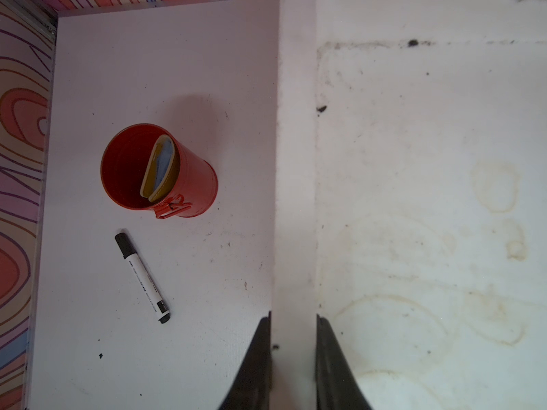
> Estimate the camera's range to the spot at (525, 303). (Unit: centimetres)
10.4 cm
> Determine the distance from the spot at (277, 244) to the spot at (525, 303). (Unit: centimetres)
12.8 cm
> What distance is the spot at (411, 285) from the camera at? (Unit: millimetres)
113 mm
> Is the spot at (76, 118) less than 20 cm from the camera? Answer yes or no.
No
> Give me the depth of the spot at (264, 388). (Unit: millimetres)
68 mm
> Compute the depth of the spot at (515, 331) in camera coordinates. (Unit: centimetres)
10.4 cm
